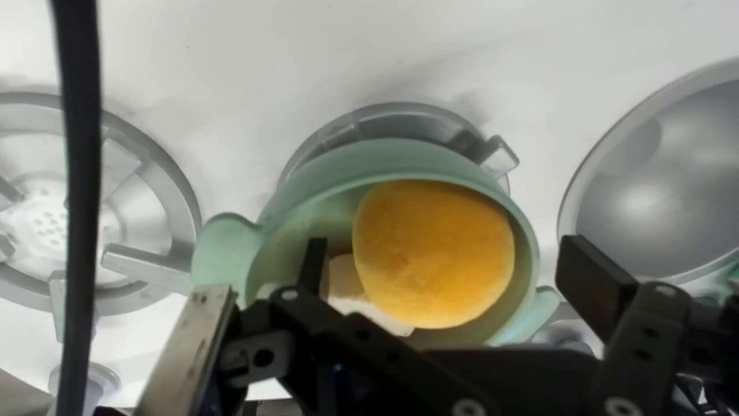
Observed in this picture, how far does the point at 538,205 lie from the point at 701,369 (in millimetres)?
143

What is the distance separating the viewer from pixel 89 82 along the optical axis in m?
0.184

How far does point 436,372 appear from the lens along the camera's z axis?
80 mm

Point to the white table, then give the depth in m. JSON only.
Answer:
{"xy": [231, 86], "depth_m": 0.193}

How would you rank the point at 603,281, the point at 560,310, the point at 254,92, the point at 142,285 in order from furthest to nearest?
the point at 560,310
the point at 142,285
the point at 254,92
the point at 603,281

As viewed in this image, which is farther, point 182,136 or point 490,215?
point 182,136

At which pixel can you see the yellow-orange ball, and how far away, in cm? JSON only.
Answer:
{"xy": [436, 254], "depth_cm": 14.8}

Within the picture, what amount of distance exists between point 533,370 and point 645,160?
8.13 inches

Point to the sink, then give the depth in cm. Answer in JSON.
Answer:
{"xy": [647, 214], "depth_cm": 26.7}

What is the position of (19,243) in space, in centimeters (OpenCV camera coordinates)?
(-17.9, 1.8, 21.7)

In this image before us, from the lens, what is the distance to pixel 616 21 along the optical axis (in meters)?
0.196

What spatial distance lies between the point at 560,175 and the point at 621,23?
80 mm

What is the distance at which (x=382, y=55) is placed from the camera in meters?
0.193

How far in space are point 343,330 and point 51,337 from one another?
0.892 feet

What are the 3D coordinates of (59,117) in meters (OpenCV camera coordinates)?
(-0.135, -0.040, 0.185)

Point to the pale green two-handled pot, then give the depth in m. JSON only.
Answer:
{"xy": [398, 157], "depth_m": 0.147}

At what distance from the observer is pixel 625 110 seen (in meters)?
0.221

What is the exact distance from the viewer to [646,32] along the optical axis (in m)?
0.200

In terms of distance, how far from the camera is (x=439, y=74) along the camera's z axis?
0.658 feet

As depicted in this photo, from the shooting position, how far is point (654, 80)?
21.4 centimetres

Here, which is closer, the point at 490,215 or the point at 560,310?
the point at 490,215
